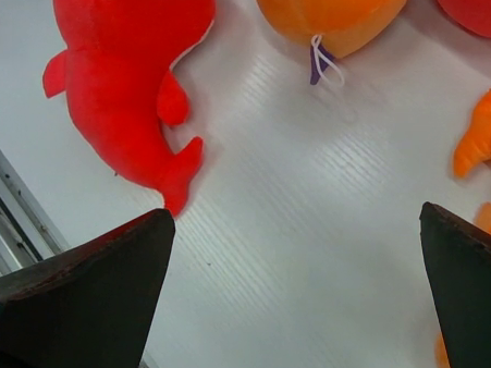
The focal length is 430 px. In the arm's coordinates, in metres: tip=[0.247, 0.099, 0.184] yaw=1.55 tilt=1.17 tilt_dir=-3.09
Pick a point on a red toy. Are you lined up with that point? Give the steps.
Red toy: pixel (135, 5)
Spot straight below the gripper: (347, 253)
Offset right in the picture ≈ -0.126 m
Offset up in the picture ≈ 0.159 m
Picture right, in the arm's axes = (cos(yaw), sin(yaw)) = (cos(1.55), sin(1.55)) = (0.021, 1.000)
Picture up, in the arm's axes = (-sin(yaw), cos(yaw)) = (-1.000, 0.021)
Move = offset right × picture right + offset up × picture up = -0.126 × (0.021, 1.000) + 0.159 × (-1.000, 0.021) = (-0.162, -0.123) m
Goal = tip + move = (0.247, 0.099) + (-0.162, -0.123) = (0.085, -0.024) m
Distance to move = √((-0.162)² + (-0.123)²) = 0.203 m
Lined up (within 0.02 m)? 0.203 ≥ 0.02, so no
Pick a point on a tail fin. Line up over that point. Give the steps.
Tail fin: pixel (474, 149)
Spot straight below the gripper: (347, 253)
Offset right in the picture ≈ 0.090 m
Offset up in the picture ≈ 0.064 m
Picture right, in the arm's axes = (cos(yaw), sin(yaw)) = (cos(1.55), sin(1.55)) = (0.021, 1.000)
Picture up, in the arm's axes = (-sin(yaw), cos(yaw)) = (-1.000, 0.021)
Move = offset right × picture right + offset up × picture up = 0.090 × (0.021, 1.000) + 0.064 × (-1.000, 0.021) = (-0.062, 0.091) m
Goal = tip + move = (0.247, 0.099) + (-0.062, 0.091) = (0.185, 0.190) m
Distance to move = √((-0.062)² + 0.091²) = 0.110 m
Lined up before moving (within 0.02 m)? 0.110 ≥ 0.02, so no
